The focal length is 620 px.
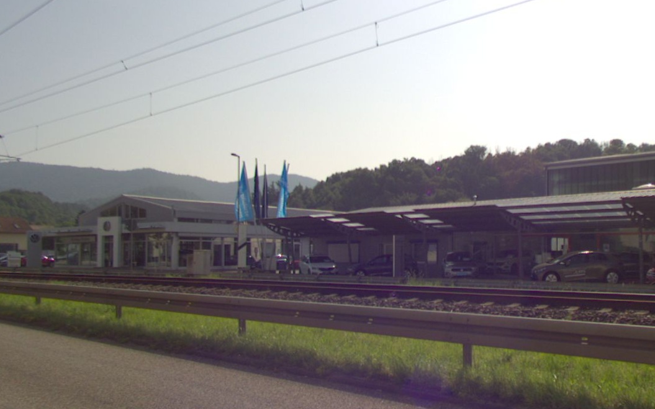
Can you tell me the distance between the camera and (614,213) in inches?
1015

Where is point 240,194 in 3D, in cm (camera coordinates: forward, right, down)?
(4481, -595, -63)

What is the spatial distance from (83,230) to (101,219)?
1900mm

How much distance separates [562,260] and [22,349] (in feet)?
75.4

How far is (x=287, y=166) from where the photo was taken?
46.2m

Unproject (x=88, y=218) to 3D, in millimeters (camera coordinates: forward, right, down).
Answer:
(65014, -23432, 1434)

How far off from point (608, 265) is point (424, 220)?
33.6 ft

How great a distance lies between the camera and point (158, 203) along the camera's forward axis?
61300mm

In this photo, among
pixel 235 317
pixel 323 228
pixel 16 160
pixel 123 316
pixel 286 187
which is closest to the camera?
pixel 235 317

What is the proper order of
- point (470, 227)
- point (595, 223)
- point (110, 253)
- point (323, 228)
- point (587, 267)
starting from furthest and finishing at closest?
point (110, 253) → point (323, 228) → point (470, 227) → point (595, 223) → point (587, 267)

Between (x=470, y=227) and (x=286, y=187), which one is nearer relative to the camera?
(x=470, y=227)

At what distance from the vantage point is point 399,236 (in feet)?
127

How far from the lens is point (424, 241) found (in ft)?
123

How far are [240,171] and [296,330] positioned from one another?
3656 cm

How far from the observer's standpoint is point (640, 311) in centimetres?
973

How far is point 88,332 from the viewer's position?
11.3 meters

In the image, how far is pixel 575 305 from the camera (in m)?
10.5

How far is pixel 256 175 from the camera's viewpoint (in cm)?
4350

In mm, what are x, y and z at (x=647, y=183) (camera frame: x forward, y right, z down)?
(39820, 21666, -1418)

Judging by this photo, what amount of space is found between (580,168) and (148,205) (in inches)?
1457

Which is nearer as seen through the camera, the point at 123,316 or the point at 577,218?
the point at 123,316

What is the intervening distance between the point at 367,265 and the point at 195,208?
30.7 meters

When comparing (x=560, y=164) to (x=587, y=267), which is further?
(x=560, y=164)
